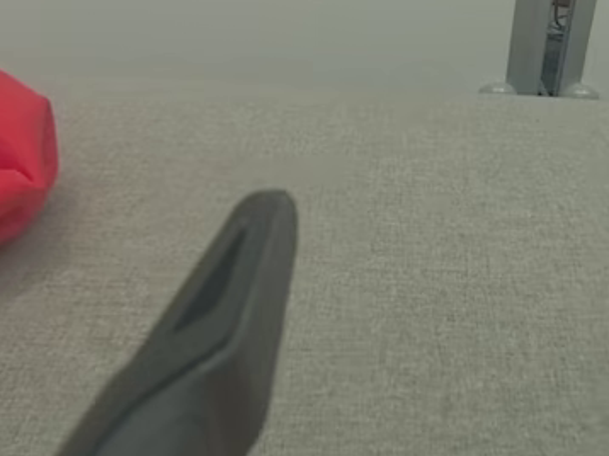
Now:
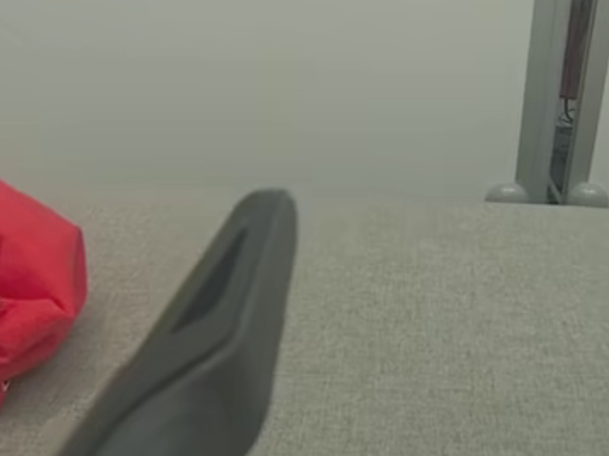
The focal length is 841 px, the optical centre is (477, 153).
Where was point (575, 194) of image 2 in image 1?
[568, 94]
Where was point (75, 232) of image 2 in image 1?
[43, 103]
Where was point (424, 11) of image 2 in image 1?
out of view
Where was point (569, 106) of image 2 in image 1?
[560, 13]
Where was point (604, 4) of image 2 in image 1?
out of view
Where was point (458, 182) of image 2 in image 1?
[446, 81]
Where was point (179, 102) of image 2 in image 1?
out of view
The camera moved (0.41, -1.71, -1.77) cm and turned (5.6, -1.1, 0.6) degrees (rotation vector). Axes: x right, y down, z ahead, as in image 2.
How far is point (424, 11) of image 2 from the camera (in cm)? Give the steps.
In image 1: out of view, so can't triangulate
Depth by eye ≈ 69.1 cm
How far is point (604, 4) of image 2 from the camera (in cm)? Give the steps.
In image 1: out of view, so can't triangulate
Depth by eye ≈ 70.0 cm
